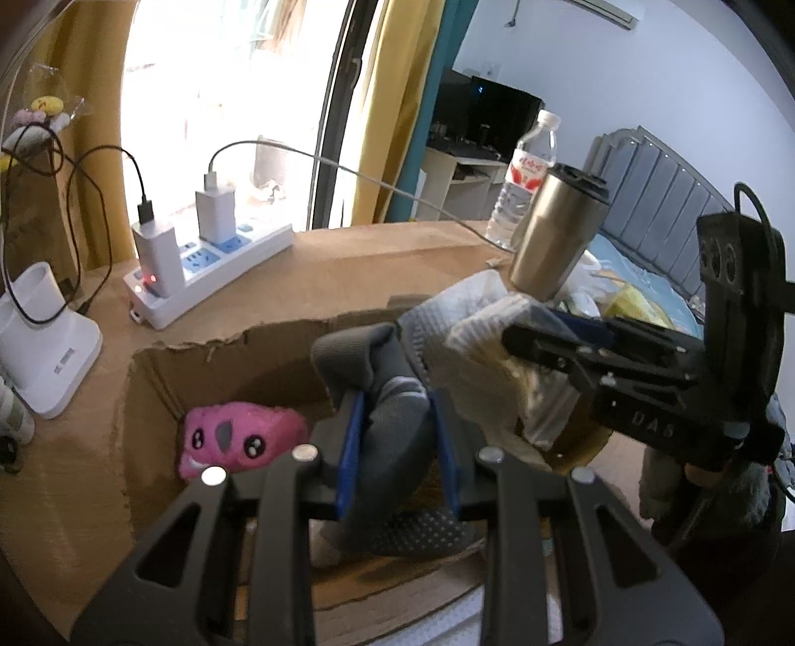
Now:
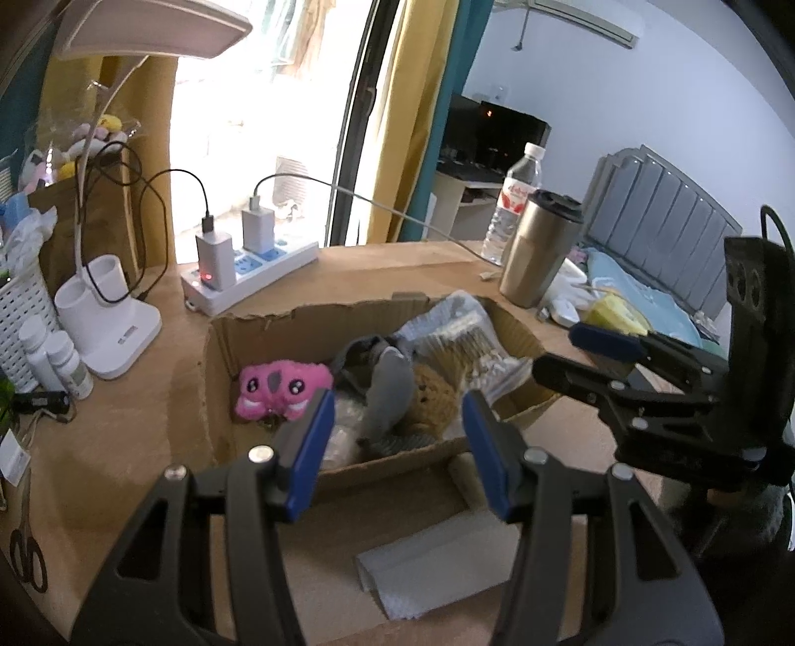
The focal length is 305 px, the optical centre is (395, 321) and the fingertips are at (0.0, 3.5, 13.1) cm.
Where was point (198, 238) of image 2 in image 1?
[134, 231]
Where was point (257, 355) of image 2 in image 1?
[206, 392]
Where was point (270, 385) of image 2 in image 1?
[220, 442]
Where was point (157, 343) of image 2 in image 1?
[98, 369]
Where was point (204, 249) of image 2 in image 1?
[142, 245]
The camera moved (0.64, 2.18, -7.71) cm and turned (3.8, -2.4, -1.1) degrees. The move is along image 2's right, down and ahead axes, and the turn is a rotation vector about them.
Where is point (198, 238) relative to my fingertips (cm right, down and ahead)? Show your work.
In image 1: (134, 231)
Lens distortion: too large to triangulate
Depth ≈ 25.5 cm
Right of the camera ≈ -20.1 cm
Down from the camera ≈ -8.5 cm
From the fingertips = (right, down, depth) − fingertips = (-20.1, -8.5, 25.5) − (0.0, 3.5, 13.1) = (-20.1, -12.0, 12.4) cm
Is that point where the fingertips would close? no
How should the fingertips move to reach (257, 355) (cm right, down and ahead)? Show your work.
In image 1: (206, 392)
Lens distortion: too large to triangulate
Depth ≈ 22.7 cm
Right of the camera ≈ -11.1 cm
Down from the camera ≈ 2.8 cm
From the fingertips = (right, down, depth) − fingertips = (-11.1, 2.8, 22.7) − (0.0, 3.5, 13.1) = (-11.1, -0.7, 9.6) cm
Is that point where the fingertips would close? no
